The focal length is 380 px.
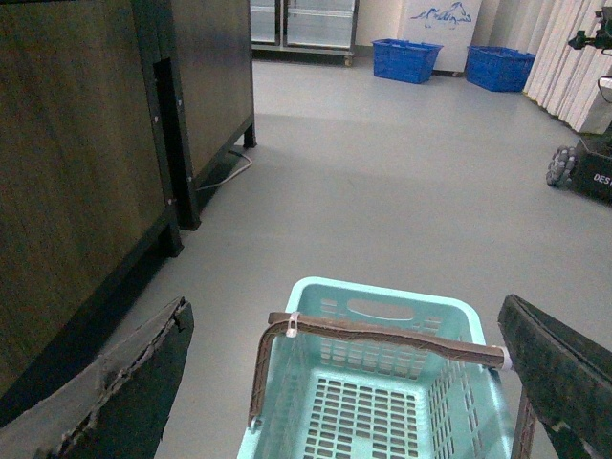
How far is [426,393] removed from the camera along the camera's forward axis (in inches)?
26.40

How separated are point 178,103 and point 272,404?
0.69m

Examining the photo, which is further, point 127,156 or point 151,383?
point 127,156

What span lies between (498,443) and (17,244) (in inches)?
25.18

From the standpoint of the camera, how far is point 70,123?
0.58 meters

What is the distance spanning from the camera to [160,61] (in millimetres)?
809

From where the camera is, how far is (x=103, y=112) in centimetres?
65.6

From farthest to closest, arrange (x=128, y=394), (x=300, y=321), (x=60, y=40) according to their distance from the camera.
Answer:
(x=60, y=40) → (x=300, y=321) → (x=128, y=394)

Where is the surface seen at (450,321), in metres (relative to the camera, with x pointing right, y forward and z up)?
(0.227, 0.595, -0.136)

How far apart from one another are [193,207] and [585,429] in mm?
997

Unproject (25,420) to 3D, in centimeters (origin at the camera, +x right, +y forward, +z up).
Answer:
(-4.5, 6.1, -3.0)

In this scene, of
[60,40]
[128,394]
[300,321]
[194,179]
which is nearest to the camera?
[128,394]

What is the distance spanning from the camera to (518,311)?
0.09 m

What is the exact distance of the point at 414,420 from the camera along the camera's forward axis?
64.1 cm

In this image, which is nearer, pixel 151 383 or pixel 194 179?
pixel 151 383

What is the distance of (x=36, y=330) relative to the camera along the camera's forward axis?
538 millimetres

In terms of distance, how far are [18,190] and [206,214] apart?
0.64 meters

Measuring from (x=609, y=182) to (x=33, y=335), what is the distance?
160.8 centimetres

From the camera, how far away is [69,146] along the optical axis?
58.2 cm

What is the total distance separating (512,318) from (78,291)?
0.68 meters

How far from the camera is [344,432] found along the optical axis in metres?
0.62

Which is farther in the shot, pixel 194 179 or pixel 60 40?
pixel 194 179

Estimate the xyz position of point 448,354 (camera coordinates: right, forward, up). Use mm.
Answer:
(144, 382, -120)
